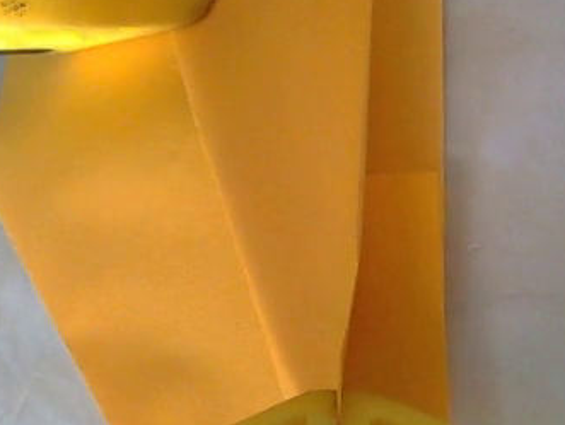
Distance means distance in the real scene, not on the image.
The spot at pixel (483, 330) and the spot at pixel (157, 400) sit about 0.056 meters from each other.
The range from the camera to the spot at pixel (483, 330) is 0.093 meters.
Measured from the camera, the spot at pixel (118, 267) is 0.124 meters away.
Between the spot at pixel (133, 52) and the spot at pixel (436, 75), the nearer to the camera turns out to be the spot at pixel (436, 75).
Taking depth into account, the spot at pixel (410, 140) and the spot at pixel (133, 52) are 0.058 meters apart.
